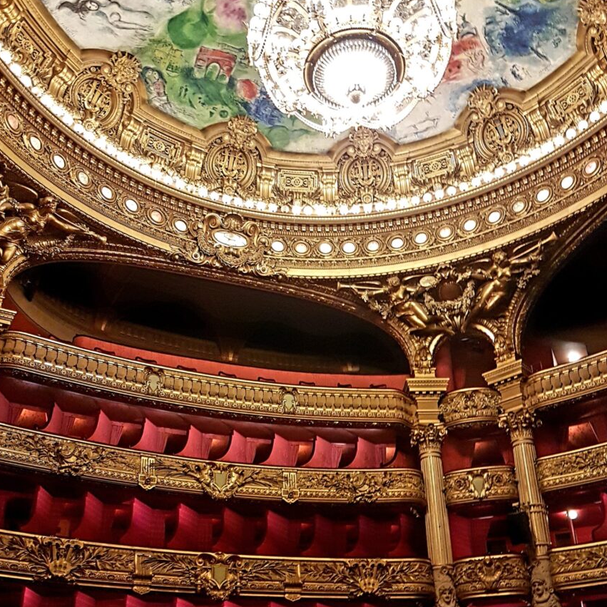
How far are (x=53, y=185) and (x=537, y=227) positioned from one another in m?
9.22

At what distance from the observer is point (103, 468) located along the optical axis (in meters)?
13.3

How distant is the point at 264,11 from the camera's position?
1082cm

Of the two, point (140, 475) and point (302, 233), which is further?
point (302, 233)

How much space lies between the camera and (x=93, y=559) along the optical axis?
40.6 feet

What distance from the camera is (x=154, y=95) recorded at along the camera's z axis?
15.5 m

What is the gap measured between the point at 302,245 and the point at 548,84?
606 centimetres

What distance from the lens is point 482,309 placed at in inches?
622

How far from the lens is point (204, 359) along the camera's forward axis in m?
17.3

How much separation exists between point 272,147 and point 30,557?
379 inches

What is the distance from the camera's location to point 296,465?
15.8 metres

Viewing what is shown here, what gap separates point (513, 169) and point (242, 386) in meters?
7.15

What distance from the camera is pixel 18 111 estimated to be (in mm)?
13211

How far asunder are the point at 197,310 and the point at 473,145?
7.20 metres

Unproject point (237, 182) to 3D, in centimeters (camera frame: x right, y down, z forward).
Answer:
(-144, -266, 1655)

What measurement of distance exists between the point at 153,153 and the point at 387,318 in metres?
6.10

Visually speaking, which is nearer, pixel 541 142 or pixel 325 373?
pixel 541 142

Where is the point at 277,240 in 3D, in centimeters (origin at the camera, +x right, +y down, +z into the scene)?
(-58, -140, 1653)

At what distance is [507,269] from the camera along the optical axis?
15.3 meters

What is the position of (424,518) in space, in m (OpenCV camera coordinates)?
(2.41, 4.26, 15.00)

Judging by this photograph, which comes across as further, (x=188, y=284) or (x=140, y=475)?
(x=188, y=284)
